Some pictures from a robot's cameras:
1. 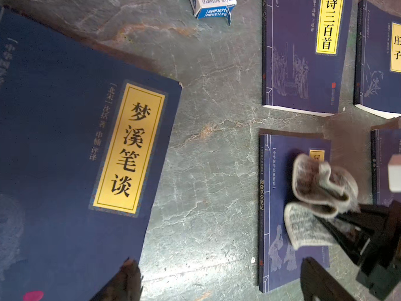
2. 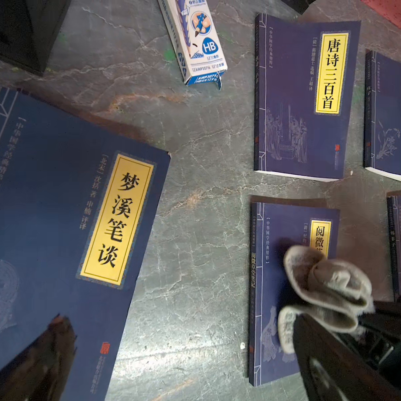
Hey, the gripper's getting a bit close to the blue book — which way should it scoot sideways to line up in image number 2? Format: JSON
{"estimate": "left"}
